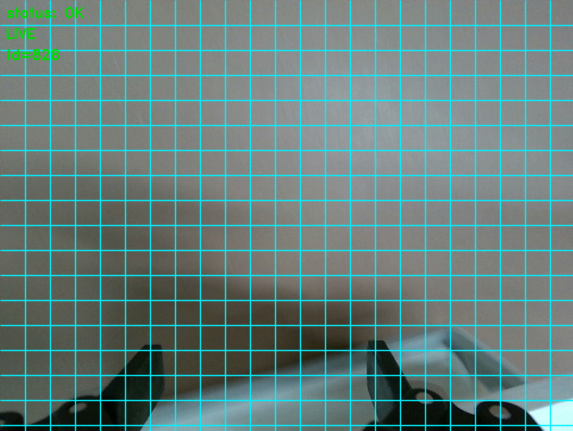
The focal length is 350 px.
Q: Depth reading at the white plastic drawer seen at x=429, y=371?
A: 25.4 centimetres
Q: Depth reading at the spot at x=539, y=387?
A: 17.0 centimetres
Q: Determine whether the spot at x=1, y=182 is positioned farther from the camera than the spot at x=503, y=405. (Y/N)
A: Y
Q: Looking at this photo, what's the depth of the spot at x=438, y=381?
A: 25.3 centimetres
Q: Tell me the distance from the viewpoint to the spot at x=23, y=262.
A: 24.1 centimetres
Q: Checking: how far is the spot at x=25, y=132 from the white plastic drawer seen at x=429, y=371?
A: 32.6 centimetres
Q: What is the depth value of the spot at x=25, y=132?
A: 22.6 centimetres
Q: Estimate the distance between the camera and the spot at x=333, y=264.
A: 27.0 centimetres
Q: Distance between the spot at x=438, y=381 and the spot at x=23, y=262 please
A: 30.9 centimetres
